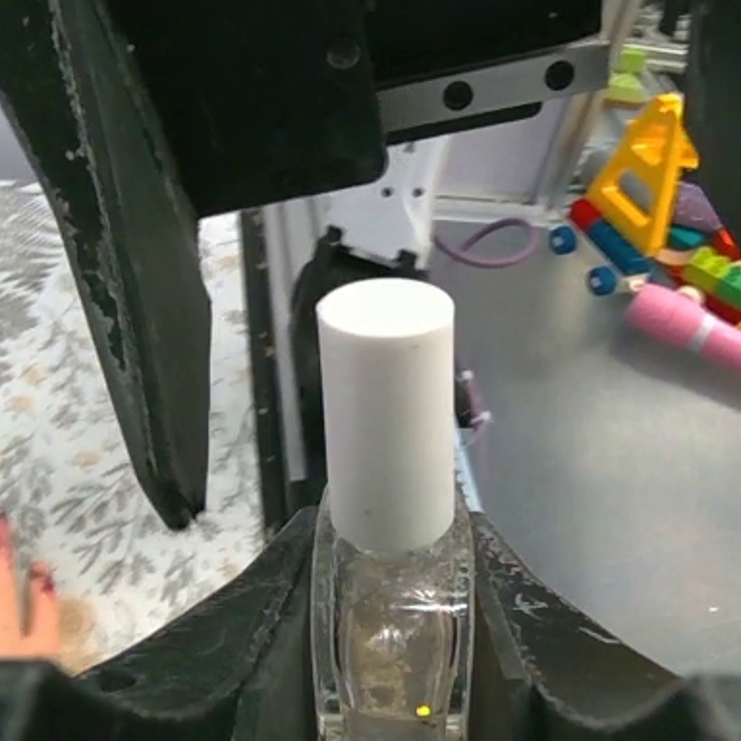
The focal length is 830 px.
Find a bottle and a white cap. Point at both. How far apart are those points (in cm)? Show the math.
Bottle: pixel (392, 562), depth ≈ 10.5 cm
White cap: pixel (381, 315), depth ≈ 9.3 cm
Gap across the image ≈ 2.9 cm
Depth gap = 10.5 - 9.3 = 1.2 cm
Total distance = √(gap across the image² + depth gap²) = √(2.9² + 1.2²) = 3.1 cm
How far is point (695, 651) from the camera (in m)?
0.539
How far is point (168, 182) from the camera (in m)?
0.137
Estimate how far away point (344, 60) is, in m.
0.147
